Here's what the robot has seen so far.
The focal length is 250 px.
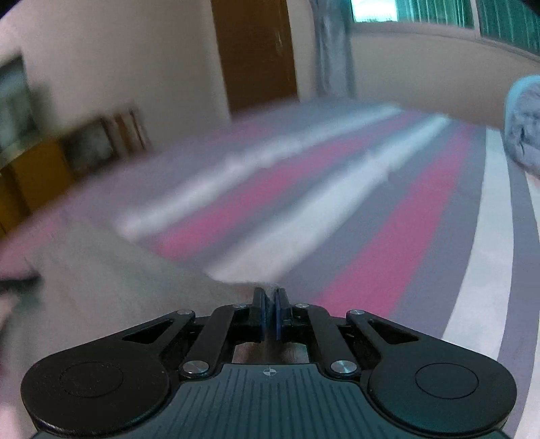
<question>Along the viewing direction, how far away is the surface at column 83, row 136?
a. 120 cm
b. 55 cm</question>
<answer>a.</answer>
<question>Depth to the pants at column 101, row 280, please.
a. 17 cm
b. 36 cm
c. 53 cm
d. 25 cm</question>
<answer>a.</answer>
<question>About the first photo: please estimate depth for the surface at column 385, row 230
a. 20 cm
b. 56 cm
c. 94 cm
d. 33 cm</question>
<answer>a.</answer>
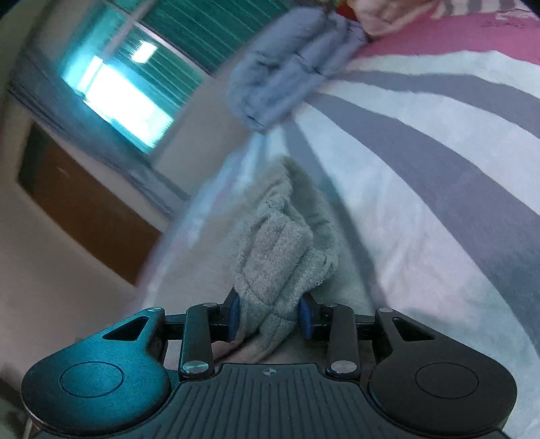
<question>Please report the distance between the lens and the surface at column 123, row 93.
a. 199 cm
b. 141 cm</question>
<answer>b.</answer>
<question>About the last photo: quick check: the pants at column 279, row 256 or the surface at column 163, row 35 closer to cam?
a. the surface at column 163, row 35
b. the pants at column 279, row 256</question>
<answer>b.</answer>
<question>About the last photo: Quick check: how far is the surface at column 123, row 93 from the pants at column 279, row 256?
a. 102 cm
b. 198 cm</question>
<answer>b.</answer>
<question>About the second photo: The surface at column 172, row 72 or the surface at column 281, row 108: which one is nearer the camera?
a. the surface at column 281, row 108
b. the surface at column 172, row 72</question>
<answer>a.</answer>
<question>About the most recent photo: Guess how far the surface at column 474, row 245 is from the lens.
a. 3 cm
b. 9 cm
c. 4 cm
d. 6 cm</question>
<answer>b.</answer>
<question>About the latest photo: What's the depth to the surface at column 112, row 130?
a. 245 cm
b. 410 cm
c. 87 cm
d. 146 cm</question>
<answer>d.</answer>
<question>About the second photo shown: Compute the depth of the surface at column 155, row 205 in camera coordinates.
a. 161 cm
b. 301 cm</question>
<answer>a.</answer>
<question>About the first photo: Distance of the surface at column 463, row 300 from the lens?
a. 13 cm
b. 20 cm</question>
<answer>a.</answer>
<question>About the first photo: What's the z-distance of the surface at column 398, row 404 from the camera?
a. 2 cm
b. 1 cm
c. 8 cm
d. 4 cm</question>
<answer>d.</answer>
